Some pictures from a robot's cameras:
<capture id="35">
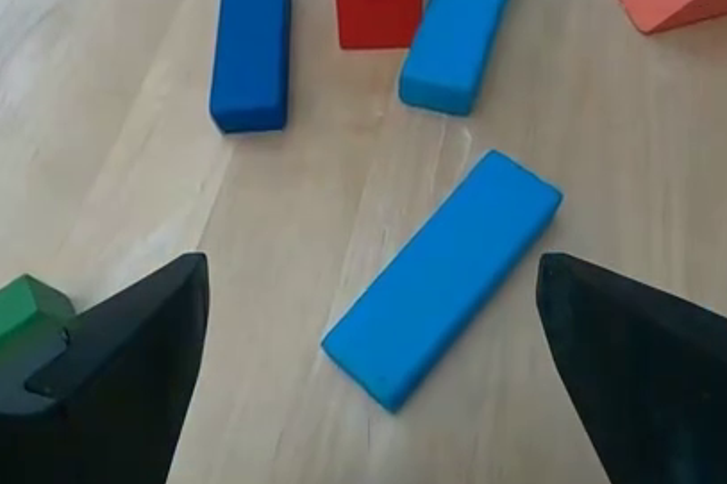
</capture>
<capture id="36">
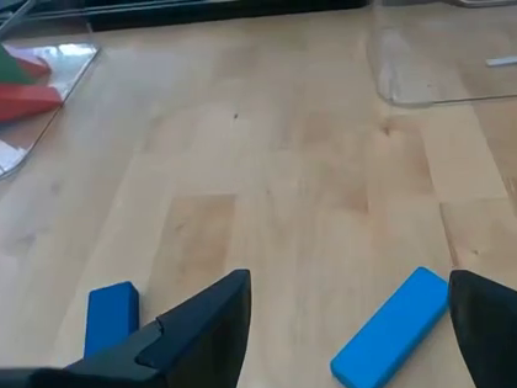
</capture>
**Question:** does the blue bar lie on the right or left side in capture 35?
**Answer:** left

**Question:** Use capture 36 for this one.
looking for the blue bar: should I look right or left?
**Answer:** right

